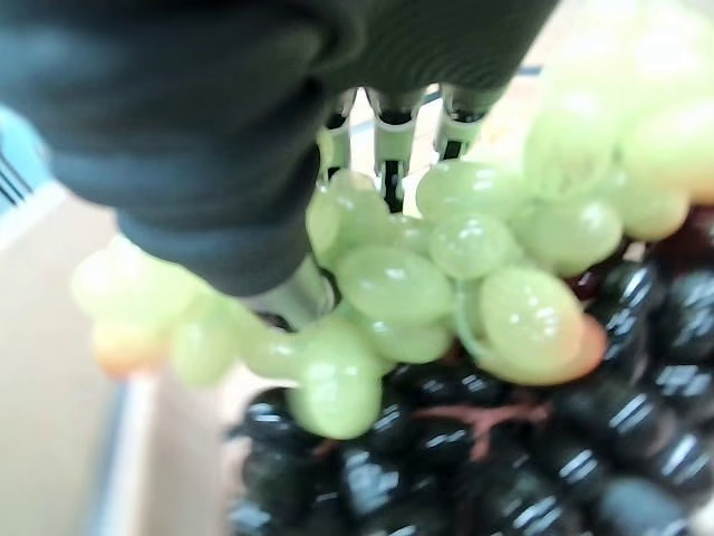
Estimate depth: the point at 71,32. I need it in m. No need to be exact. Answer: ~0.04 meters
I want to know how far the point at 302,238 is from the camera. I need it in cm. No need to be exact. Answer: ~7 centimeters
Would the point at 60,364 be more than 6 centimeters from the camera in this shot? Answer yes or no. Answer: yes
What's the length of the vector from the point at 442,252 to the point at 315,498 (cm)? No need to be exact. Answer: ~8 centimeters
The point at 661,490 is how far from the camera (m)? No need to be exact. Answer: ~0.09 meters
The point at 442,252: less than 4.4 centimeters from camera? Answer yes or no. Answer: no
